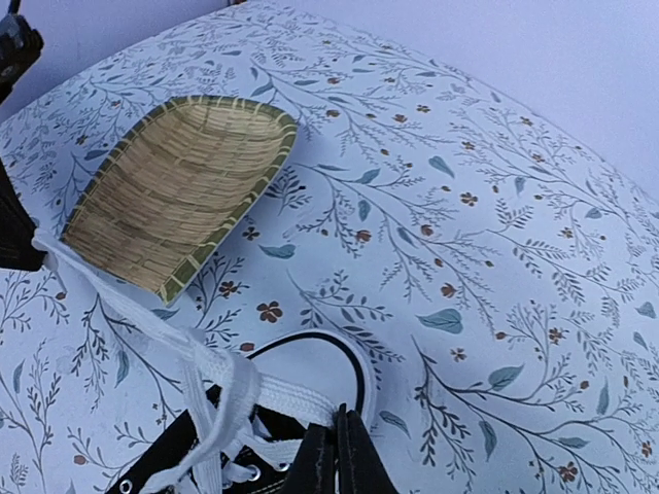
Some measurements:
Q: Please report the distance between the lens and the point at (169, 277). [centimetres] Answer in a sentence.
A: The distance between the lens and the point at (169, 277) is 21.2 centimetres.
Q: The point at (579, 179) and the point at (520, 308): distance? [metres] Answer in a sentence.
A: The estimated distance from the point at (520, 308) to the point at (579, 179) is 0.210 metres.
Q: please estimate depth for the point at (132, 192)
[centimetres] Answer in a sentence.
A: From where the picture was taken, the point at (132, 192) is about 26.9 centimetres away.
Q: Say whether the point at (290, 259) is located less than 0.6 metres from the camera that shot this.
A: Yes.
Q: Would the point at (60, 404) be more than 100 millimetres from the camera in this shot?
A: Yes.
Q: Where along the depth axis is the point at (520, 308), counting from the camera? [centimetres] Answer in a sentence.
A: Measured from the camera, the point at (520, 308) is 24.1 centimetres away.
